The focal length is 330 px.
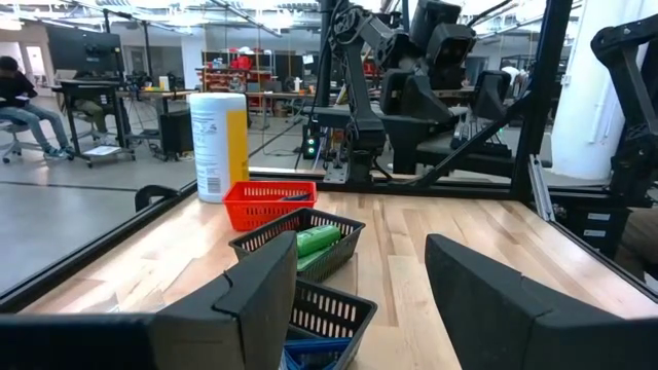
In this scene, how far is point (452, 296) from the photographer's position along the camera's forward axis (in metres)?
0.087

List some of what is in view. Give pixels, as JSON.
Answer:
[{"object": "red basket", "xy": [269, 201]}]

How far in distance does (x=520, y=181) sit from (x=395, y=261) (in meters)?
0.374

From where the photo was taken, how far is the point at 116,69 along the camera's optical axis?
10.386ft

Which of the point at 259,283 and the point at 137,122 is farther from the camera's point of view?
the point at 137,122

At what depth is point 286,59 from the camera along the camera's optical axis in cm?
341.4

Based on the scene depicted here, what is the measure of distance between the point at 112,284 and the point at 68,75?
3.529 metres

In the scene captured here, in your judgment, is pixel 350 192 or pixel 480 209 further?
pixel 350 192

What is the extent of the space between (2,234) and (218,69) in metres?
2.267

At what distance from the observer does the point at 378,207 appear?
20.71 inches

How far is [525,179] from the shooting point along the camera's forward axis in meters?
0.616

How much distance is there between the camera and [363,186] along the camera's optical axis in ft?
1.937

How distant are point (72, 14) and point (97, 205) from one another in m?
2.414

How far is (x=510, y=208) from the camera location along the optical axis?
1.744 feet

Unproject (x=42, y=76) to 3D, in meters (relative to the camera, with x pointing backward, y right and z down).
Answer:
(-3.440, -3.023, -1.165)

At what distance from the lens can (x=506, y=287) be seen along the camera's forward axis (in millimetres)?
69

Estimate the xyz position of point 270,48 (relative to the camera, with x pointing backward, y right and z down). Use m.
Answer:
(-3.529, -0.650, -1.482)

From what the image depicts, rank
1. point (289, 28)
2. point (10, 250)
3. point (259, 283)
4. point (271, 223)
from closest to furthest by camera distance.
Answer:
point (259, 283) < point (271, 223) < point (10, 250) < point (289, 28)
